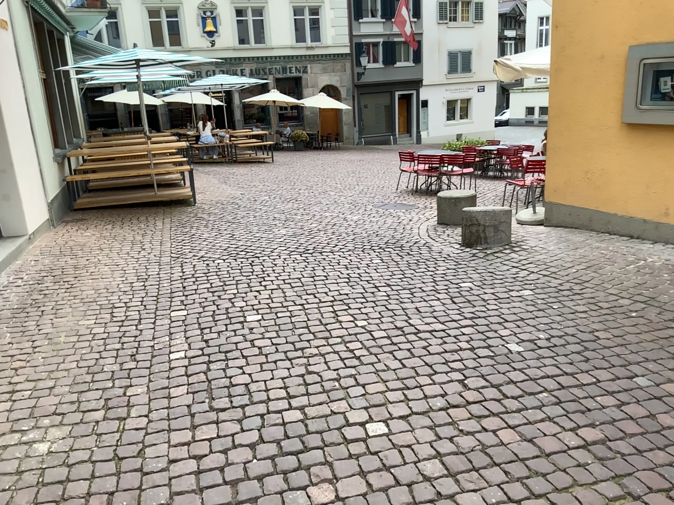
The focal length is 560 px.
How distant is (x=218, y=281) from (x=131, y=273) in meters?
0.87

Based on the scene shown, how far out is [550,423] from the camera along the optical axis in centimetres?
249

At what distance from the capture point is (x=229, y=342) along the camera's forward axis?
352cm

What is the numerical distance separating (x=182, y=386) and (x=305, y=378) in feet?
2.15

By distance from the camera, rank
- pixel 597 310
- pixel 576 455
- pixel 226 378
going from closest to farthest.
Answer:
pixel 576 455, pixel 226 378, pixel 597 310

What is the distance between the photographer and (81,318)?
13.1 feet

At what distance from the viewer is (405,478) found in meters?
2.17

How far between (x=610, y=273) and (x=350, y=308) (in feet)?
7.57

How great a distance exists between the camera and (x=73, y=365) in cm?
324

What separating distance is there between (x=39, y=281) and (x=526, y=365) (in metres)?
4.11

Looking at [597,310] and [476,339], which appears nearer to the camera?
[476,339]

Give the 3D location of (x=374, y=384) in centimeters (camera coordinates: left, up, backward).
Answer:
(-22, -68, -291)

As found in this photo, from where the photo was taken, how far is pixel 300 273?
4.89 meters

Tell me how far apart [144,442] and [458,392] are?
58.9 inches

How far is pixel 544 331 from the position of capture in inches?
138

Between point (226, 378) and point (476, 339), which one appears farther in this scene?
point (476, 339)

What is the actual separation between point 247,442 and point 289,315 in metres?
1.51

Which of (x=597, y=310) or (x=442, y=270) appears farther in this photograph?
(x=442, y=270)

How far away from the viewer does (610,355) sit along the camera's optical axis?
3.14m

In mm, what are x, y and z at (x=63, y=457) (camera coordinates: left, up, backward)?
(1131, -865, -2363)

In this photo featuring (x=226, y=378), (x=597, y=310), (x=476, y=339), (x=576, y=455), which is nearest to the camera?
(x=576, y=455)

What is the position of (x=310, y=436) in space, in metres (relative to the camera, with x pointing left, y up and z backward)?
(0.09, -0.81, -2.47)

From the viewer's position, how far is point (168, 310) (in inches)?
161
